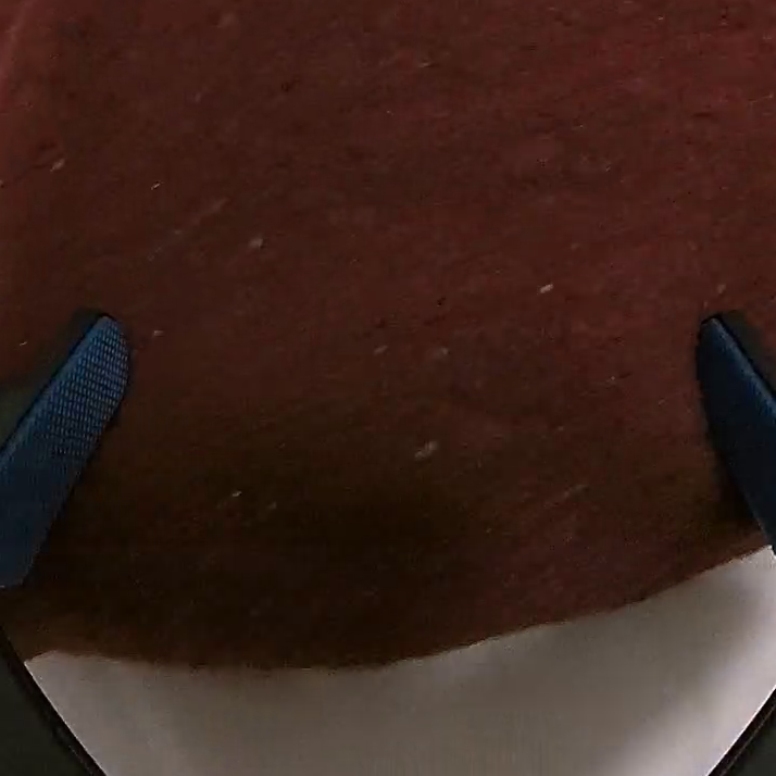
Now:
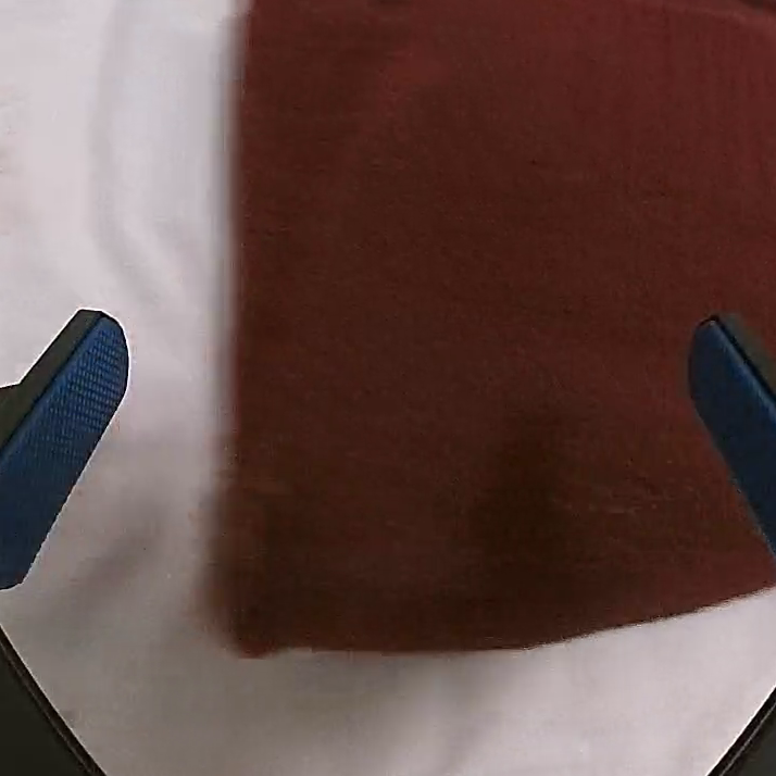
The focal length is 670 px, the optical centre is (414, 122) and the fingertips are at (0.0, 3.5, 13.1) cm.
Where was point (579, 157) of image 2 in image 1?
out of view
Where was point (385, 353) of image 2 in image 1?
[124, 214]
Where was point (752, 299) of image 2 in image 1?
[677, 104]
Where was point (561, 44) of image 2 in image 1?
out of view
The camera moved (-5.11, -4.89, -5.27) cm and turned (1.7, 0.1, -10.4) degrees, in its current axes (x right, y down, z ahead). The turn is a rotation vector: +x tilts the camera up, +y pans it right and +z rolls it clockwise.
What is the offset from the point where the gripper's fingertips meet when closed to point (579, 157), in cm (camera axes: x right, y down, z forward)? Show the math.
Match in image 1: out of view, so can't triangulate
Estimated depth: about 20.8 cm
Right of the camera = (x - centre x) * depth / focal length = (579 - 414) * 20.8 / 670 = 5.1 cm
Down from the camera = (y - centre y) * depth / focal length = (157 - 122) * 20.8 / 670 = 1.1 cm
Offset = (right, down, depth) - fingertips = (5.1, 1.1, 20.8) - (0.0, 3.5, 13.1) = (5.1, -2.4, 7.7) cm
If I closed now, would that point be between the fingertips? no
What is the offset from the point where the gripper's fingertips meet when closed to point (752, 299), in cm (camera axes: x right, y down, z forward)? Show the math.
Match in image 1: (677, 104)
Lens distortion: too large to triangulate
Estimated depth: about 19.1 cm
Right of the camera: about 10.9 cm
Down from the camera: about 5.7 cm
Offset = (right, down, depth) - fingertips = (10.9, 5.7, 19.1) - (0.0, 3.5, 13.1) = (10.9, 2.2, 6.0) cm
If I closed now, would that point be between the fingertips? no
